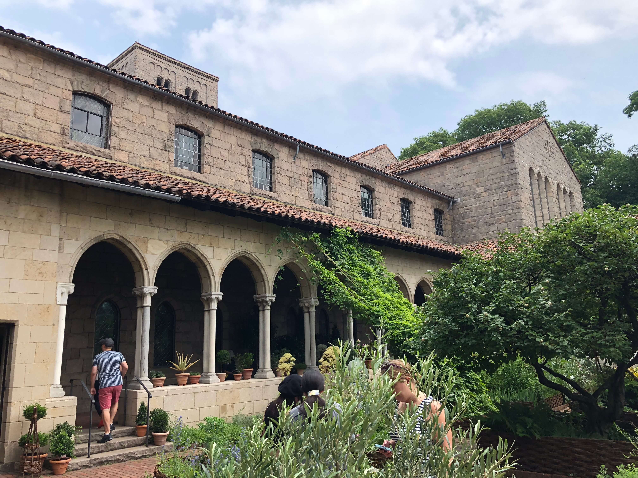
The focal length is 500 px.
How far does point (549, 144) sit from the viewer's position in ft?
75.5

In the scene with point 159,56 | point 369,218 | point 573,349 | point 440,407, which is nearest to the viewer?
point 440,407

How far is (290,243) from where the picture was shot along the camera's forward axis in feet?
39.0

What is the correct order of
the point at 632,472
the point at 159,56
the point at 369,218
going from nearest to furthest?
the point at 632,472 < the point at 369,218 < the point at 159,56

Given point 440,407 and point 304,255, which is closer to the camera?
point 440,407

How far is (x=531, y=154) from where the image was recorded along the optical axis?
21.3 metres

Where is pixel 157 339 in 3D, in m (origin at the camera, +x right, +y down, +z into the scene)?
(-3.89, 2.42, 12.17)

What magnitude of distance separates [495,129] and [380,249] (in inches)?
974

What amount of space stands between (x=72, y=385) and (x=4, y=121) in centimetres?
503

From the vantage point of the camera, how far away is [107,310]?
37.4ft

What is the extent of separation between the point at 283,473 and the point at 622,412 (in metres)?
7.19

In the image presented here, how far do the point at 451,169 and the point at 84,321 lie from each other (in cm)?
1598

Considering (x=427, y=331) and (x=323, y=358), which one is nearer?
(x=427, y=331)

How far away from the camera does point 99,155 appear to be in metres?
10.6

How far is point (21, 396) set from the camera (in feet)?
23.7

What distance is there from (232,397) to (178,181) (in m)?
4.53

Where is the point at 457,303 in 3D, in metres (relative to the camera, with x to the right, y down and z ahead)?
(2.01, 0.94, 7.32)

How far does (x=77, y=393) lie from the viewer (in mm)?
10641

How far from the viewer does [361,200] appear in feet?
56.2

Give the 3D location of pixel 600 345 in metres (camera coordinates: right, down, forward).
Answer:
(3.70, 1.40, 6.61)

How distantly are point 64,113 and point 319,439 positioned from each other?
9.90 m

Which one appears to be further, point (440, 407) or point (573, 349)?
point (573, 349)

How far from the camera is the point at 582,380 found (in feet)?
36.2
